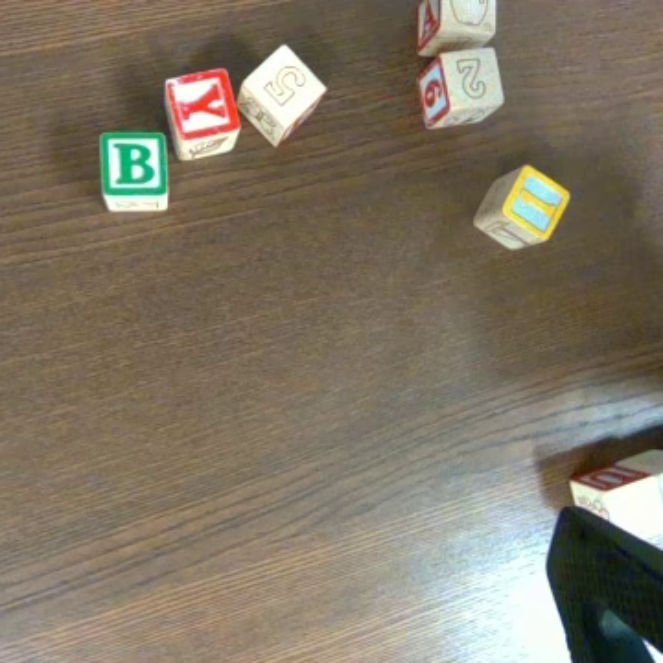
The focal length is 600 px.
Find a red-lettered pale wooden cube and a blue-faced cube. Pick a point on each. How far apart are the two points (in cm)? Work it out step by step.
Red-lettered pale wooden cube: pixel (199, 100), depth ~ 28.0 cm
Blue-faced cube: pixel (523, 205), depth ~ 30.2 cm
Difference across the image ~ 16.8 cm
Depth difference = 30.2 - 28.0 = 2.2 cm
Distance = sqrt(difference across the image**2 + depth difference**2) = sqrt(16.8**2 + 2.2**2) = 16.9 cm
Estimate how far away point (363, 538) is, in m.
0.318
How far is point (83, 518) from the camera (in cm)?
29.6
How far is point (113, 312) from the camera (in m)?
0.301
